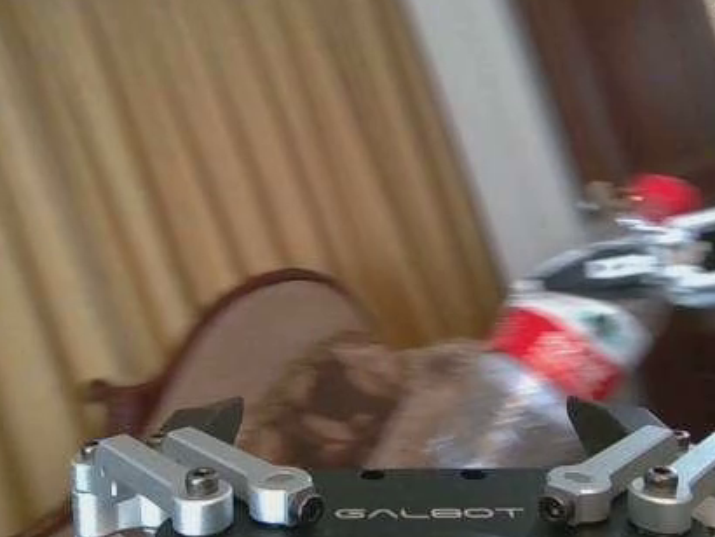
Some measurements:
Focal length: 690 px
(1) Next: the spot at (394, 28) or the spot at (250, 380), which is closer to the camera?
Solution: the spot at (250, 380)
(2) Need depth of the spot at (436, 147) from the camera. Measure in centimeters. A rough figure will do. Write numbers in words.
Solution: three hundred ten centimetres
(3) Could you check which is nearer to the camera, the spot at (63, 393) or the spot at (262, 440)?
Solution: the spot at (262, 440)
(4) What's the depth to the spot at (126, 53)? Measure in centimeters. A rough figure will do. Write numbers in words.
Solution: two hundred forty-four centimetres
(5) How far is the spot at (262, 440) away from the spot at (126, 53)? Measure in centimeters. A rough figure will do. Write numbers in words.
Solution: one hundred fifty-five centimetres
